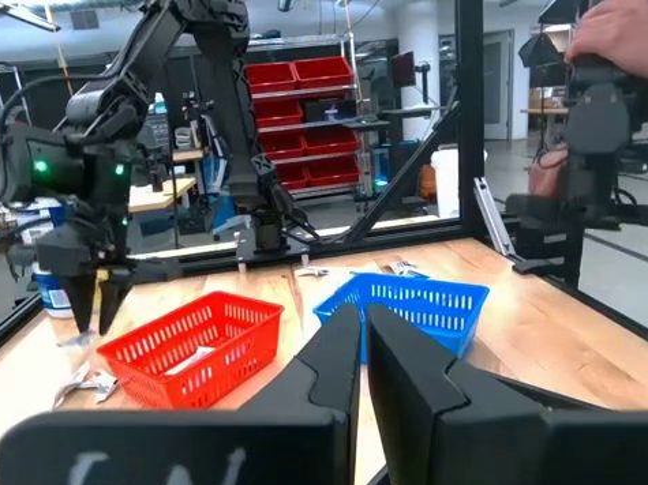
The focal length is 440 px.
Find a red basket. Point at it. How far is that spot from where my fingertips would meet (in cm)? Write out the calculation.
Where the fingertips would meet: pixel (365, 326), depth ≈ 11.0 cm
Red basket: pixel (228, 322), depth ≈ 50.9 cm
Ahead = object depth − fingertip depth = 50.9 − 11.0 = 39.9 cm
Right of the fingertips ≈ -12.1 cm
Down from the fingertips ≈ 6.5 cm
Straight-line distance = √(ahead² + right² + down²) = √(39.9² + (-12.1)² + 6.5²) = 42.2 cm
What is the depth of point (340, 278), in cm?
68.1
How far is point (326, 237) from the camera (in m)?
0.81
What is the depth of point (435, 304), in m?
0.48
